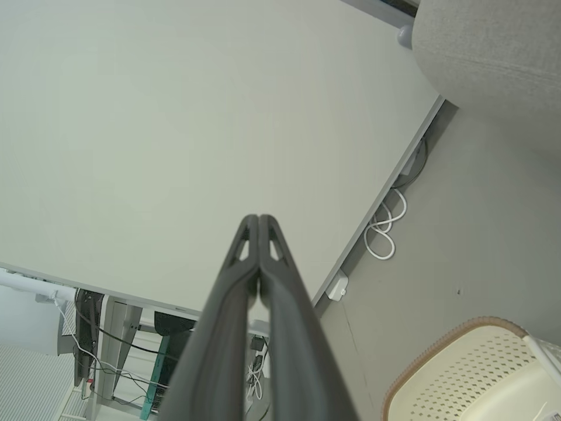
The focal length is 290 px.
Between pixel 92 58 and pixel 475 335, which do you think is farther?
pixel 92 58

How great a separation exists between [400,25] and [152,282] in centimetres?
94.9

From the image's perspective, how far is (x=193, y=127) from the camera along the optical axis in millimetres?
662

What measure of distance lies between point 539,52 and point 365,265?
0.76m

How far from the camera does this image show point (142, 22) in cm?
54.5

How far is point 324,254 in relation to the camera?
89.6cm

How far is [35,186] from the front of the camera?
68.9cm

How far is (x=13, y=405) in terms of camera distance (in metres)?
1.91

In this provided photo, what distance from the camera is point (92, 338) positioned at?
3.725 feet

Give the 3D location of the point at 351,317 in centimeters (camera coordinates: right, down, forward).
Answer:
(21.6, 33.1, 89.6)

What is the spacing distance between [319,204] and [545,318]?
1.643ft

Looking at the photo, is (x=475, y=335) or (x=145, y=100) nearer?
(x=475, y=335)

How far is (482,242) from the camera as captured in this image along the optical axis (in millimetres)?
574

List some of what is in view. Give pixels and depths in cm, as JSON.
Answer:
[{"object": "basket", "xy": [498, 375], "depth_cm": 43.3}]

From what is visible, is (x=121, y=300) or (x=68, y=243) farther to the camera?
(x=121, y=300)

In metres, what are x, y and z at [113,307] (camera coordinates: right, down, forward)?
(-0.626, 0.366, 1.027)

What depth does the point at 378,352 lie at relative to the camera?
74.1 cm

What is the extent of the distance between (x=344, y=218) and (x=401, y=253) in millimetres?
174
